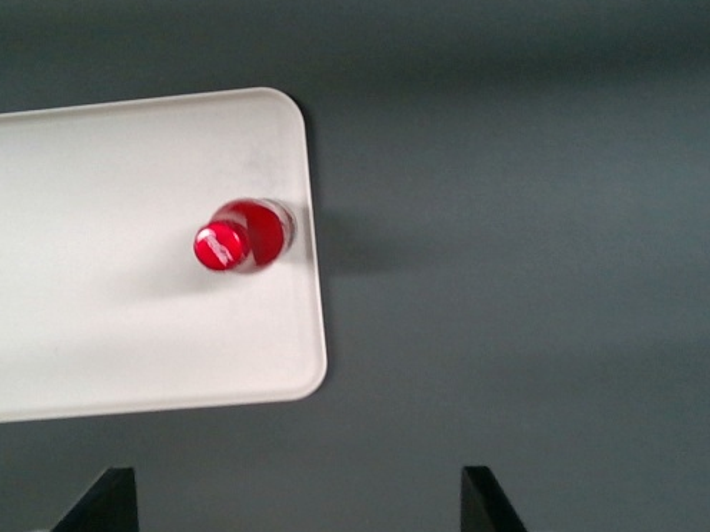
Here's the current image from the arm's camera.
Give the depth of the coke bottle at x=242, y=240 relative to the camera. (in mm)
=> About 303 mm
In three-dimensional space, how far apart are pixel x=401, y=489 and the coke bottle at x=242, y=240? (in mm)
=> About 316 mm
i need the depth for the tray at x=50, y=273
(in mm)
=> About 465 mm
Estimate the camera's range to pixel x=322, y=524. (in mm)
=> About 504 mm
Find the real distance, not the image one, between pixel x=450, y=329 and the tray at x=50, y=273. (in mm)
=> About 352 mm
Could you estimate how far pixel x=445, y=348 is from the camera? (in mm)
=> About 489 mm
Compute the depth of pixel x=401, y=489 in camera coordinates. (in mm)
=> About 503 mm
